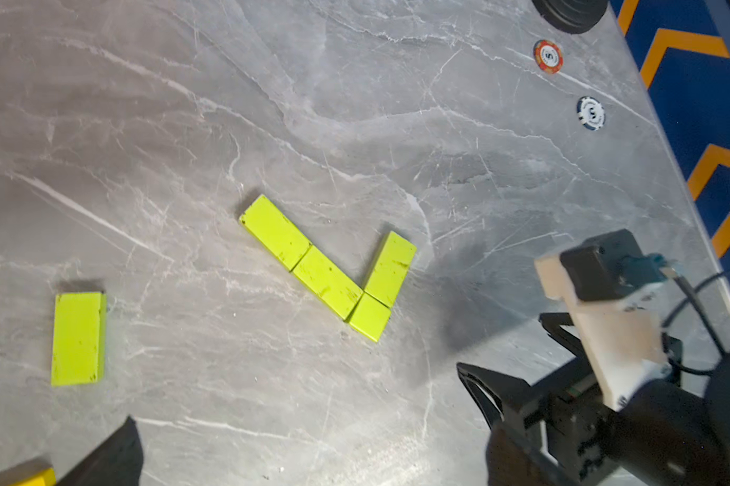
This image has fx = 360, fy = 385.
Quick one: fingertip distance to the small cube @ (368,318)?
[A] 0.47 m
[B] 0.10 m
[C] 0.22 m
[C] 0.22 m
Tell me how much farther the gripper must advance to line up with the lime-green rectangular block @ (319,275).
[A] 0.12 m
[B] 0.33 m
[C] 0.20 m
[C] 0.20 m
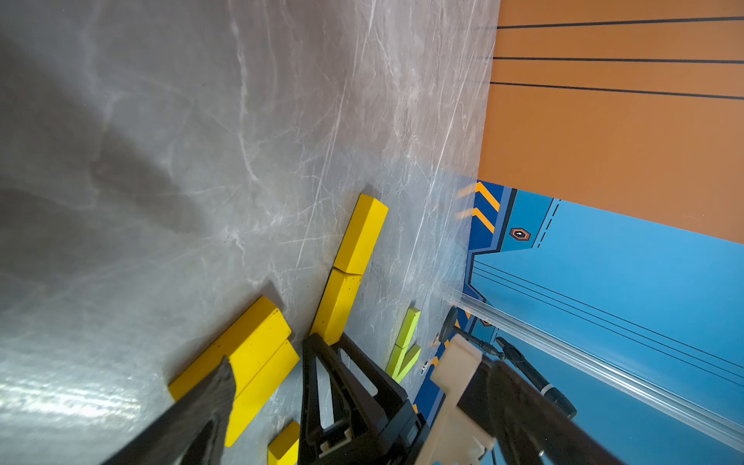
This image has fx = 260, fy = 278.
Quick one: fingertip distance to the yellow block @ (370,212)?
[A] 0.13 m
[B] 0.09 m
[A] 0.13 m
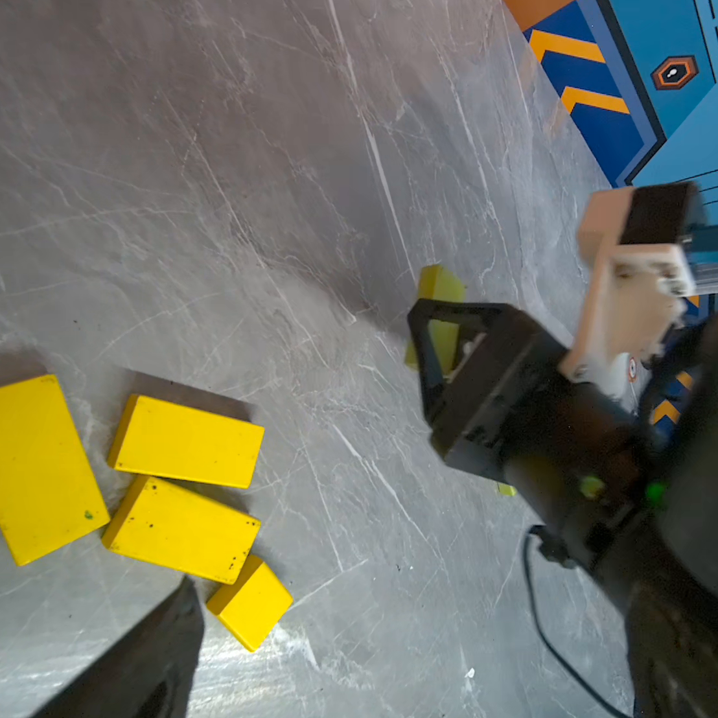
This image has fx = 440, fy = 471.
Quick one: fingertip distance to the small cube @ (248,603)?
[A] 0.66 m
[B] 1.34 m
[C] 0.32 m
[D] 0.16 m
[D] 0.16 m
